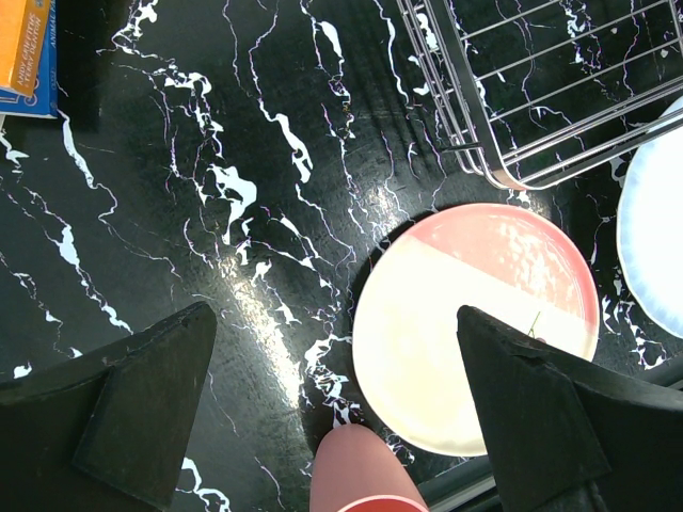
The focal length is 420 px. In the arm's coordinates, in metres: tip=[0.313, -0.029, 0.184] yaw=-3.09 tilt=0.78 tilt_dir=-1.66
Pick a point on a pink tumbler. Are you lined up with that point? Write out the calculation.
Pink tumbler: pixel (359, 477)
Where the gripper would land if it went straight down: (309, 263)
Offset right in the picture ~ 0.027 m
Offset up in the picture ~ -0.127 m
Picture right, in the arm's axes = (cos(yaw), sin(yaw)) = (cos(-3.09), sin(-3.09)) = (-0.999, -0.052)
Picture up, in the arm's axes = (-sin(yaw), cos(yaw)) = (0.052, -0.999)
Move = offset right * picture right + offset up * picture up = 0.027 * (-0.999, -0.052) + (-0.127) * (0.052, -0.999) = (-0.034, 0.125) m
Target = tip + move = (0.313, -0.029) + (-0.034, 0.125) = (0.279, 0.096) m
Distance to move = sqrt((-0.034)**2 + 0.125**2) = 0.130 m
Lined up (within 0.02 m)? 0.130 >= 0.02, so no
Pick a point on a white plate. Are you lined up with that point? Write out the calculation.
White plate: pixel (651, 203)
Where the gripper would land if it went straight down: (309, 263)
Offset right in the picture ~ 0.261 m
Offset up in the picture ~ 0.049 m
Picture right, in the arm's axes = (cos(yaw), sin(yaw)) = (cos(-3.09), sin(-3.09)) = (-0.999, -0.052)
Picture up, in the arm's axes = (-sin(yaw), cos(yaw)) = (0.052, -0.999)
Move = offset right * picture right + offset up * picture up = 0.261 * (-0.999, -0.052) + 0.049 * (0.052, -0.999) = (-0.258, -0.063) m
Target = tip + move = (0.313, -0.029) + (-0.258, -0.063) = (0.055, -0.092) m
Distance to move = sqrt((-0.258)**2 + (-0.063)**2) = 0.266 m
Lined up (within 0.02 m)? 0.266 >= 0.02, so no
